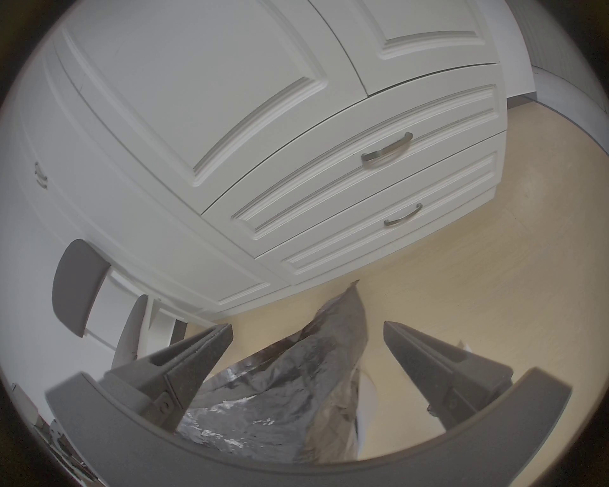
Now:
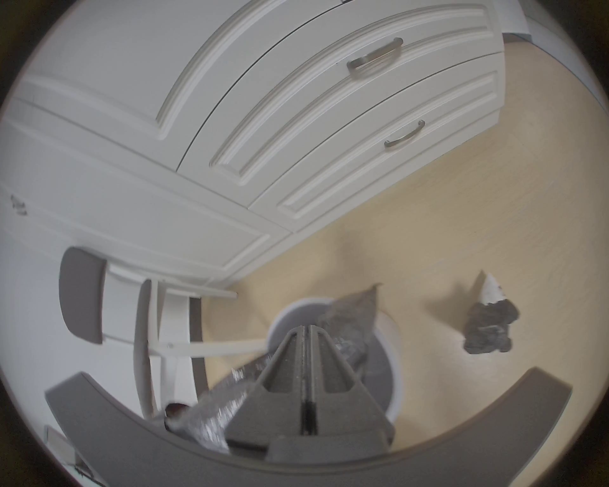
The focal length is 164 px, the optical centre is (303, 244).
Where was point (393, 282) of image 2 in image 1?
[377, 345]
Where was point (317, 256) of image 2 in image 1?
[310, 310]
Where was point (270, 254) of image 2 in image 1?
[265, 299]
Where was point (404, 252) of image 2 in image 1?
[391, 319]
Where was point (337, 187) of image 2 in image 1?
[337, 253]
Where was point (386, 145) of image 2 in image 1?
[386, 223]
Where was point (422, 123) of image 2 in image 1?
[420, 205]
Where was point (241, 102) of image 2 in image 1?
[269, 174]
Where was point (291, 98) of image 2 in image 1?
[310, 179]
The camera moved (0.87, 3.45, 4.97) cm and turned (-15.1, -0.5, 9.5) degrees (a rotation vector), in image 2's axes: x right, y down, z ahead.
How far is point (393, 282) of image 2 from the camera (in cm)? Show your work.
Match in image 1: (377, 345)
Lens distortion: too large to triangulate
Estimated depth ~ 37.8 cm
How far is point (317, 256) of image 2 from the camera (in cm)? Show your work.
Match in image 1: (310, 310)
Lens distortion: small
Corrected for the turn = (310, 310) rotated by (15.1, 0.5, -9.5) degrees = (318, 262)
Shift in y = 262 - 256 = 6 px, too small to triangulate
Estimated depth ~ 54.6 cm
